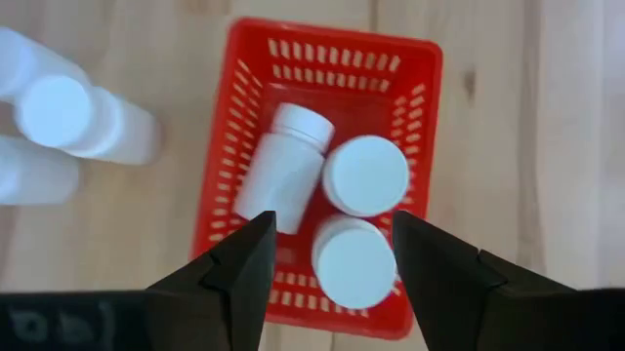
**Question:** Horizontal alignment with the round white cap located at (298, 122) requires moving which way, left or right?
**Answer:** My answer: left.

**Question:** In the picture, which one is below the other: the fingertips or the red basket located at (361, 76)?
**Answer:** The fingertips appear below the red basket located at (361, 76) in the picture.

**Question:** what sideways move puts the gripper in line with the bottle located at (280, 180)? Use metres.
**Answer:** 0.027 m to the left, more or less.

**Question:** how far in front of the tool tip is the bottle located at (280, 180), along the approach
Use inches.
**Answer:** 2.7 in forward.

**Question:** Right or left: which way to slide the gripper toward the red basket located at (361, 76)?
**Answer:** Right, judging by the image.

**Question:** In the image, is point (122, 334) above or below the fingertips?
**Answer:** Point (122, 334) appears below the fingertips in the image.

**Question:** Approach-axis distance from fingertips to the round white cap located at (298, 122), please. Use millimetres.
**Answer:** 81 mm forward.

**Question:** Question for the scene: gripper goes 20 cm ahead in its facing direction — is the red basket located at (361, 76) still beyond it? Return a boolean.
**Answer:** false

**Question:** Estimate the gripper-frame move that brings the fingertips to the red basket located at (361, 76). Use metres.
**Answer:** Shift 0.021 m to the right, 0.042 m up and 0.113 m forward.

